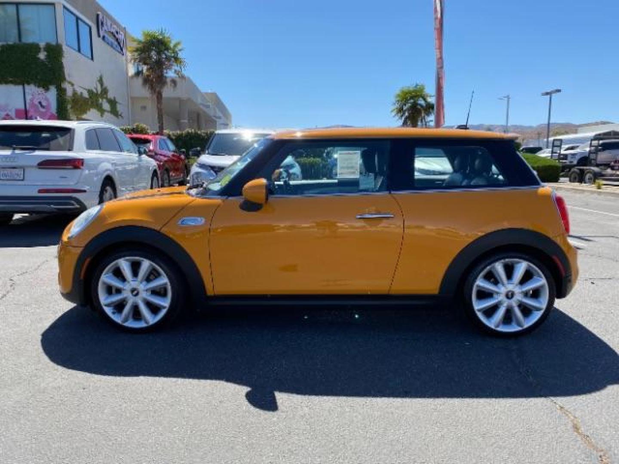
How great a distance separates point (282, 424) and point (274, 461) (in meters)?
0.31

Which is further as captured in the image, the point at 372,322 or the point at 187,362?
the point at 372,322

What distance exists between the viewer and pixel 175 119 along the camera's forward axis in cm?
4844

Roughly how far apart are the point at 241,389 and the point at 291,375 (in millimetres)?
347

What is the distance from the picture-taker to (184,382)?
305 cm

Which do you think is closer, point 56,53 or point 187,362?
point 187,362

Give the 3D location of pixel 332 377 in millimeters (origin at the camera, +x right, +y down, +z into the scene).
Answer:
(149, 926, 3111)

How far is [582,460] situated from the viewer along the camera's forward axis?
232 cm

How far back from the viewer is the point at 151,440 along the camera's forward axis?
2.46m

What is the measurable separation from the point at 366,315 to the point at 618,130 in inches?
1278

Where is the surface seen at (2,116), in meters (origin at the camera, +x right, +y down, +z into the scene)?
(-13.98, -5.26, 22.23)

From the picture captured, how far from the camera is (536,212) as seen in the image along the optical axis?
11.8 feet

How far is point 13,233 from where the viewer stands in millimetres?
7773

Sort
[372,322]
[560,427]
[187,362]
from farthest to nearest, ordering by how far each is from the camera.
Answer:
1. [372,322]
2. [187,362]
3. [560,427]

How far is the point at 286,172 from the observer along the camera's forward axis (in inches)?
147

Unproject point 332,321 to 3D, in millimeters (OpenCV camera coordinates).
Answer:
(191, 743, 4043)

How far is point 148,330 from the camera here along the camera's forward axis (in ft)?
12.1

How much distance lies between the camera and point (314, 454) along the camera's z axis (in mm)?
2363

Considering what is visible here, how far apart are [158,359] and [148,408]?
612 mm

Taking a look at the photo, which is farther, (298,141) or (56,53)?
(56,53)

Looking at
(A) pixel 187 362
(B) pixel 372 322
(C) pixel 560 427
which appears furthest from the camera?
(B) pixel 372 322

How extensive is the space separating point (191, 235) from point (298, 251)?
78 centimetres

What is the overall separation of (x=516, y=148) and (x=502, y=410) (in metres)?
2.07
